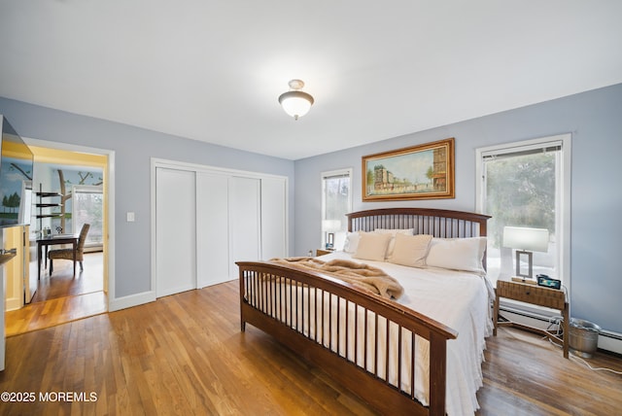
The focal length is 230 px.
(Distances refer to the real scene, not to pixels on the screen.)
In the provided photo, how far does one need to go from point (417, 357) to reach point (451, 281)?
1.24m

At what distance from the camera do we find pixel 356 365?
60.0 inches

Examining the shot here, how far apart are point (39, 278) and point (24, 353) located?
317 centimetres

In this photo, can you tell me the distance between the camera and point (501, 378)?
6.07 ft

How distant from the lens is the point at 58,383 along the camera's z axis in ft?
5.81

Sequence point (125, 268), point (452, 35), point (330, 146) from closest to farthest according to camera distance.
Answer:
point (452, 35) < point (125, 268) < point (330, 146)

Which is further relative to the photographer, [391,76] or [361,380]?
[391,76]

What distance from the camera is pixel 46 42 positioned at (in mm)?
1655

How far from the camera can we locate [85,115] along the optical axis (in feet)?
9.48

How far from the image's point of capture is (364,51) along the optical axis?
5.70 ft

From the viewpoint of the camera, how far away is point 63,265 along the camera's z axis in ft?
17.3

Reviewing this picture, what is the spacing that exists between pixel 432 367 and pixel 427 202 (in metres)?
2.68

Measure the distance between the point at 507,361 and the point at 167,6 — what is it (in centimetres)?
379

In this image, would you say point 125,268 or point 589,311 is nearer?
point 589,311

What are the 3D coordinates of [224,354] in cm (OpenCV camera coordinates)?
(-82, 138, 213)

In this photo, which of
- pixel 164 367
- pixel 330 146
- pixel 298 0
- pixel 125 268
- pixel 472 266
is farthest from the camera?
pixel 330 146

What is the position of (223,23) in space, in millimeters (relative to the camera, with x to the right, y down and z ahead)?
(-580, -1214, 1496)

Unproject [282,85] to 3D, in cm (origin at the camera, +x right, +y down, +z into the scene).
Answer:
(-28, -121, 223)

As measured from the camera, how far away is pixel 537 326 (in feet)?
8.36

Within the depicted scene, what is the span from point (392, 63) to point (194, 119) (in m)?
2.51

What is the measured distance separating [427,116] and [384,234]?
1.66 meters

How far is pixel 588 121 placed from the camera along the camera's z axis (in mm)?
2295

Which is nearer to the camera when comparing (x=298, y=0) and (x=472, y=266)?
(x=298, y=0)
